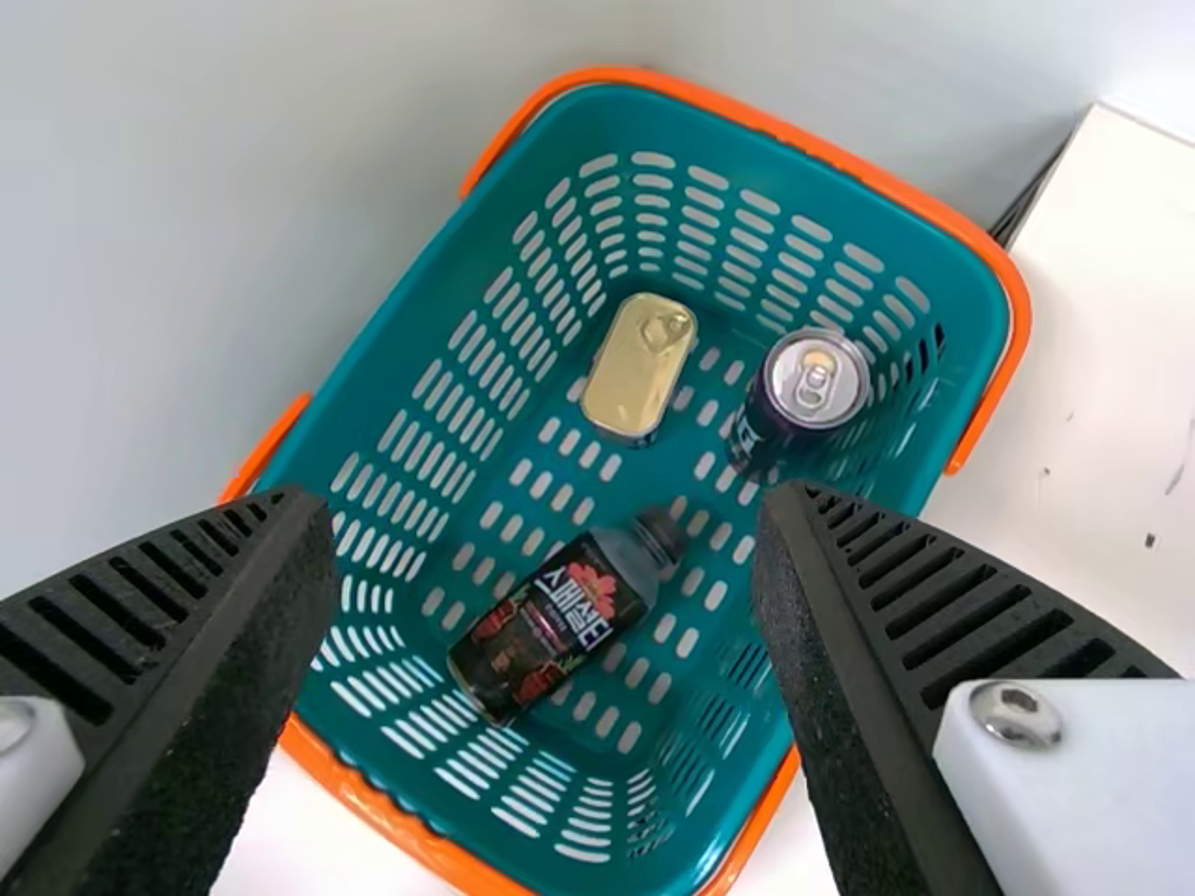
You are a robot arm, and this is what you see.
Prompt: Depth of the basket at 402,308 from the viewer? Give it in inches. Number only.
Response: 13.8

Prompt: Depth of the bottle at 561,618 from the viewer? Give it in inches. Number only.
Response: 17.1

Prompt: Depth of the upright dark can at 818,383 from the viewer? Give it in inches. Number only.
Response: 14.9

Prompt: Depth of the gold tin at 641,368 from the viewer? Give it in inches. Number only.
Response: 19.4

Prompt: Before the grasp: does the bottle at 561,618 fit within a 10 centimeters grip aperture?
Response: Yep.

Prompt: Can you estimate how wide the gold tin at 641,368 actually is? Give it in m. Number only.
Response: 0.056

